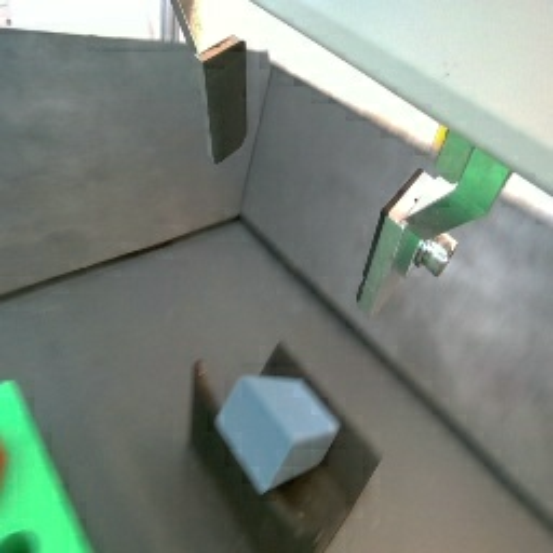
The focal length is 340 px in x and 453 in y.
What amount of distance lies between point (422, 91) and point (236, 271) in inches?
15.45

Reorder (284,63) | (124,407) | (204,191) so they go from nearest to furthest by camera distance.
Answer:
1. (124,407)
2. (204,191)
3. (284,63)

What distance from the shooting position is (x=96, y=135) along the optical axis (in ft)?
1.317

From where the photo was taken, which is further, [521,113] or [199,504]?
[199,504]

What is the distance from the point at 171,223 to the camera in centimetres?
45.5

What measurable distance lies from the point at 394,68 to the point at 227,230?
0.452 m

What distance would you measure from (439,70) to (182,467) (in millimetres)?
275

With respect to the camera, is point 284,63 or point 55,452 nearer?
point 55,452

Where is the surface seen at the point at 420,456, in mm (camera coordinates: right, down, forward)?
(146, 130, 327)

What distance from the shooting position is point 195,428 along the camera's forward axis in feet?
0.883

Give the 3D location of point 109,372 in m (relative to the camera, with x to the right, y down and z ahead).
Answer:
(-0.150, 0.066, 0.315)

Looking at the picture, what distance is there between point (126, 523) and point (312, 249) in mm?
321

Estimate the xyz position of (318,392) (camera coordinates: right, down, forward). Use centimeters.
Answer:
(4.4, 7.7, 30.5)

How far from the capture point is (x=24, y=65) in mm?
362

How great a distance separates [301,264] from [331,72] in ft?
1.024

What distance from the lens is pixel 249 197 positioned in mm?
530

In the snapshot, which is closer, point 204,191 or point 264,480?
point 264,480

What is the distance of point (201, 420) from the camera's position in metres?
0.256

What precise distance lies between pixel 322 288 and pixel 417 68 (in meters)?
0.382

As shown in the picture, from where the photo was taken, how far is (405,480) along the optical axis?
1.006 ft

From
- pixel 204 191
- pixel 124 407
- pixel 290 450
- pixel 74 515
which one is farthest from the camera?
pixel 204 191

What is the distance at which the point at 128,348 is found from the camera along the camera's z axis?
0.337 meters

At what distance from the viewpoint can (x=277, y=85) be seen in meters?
0.570
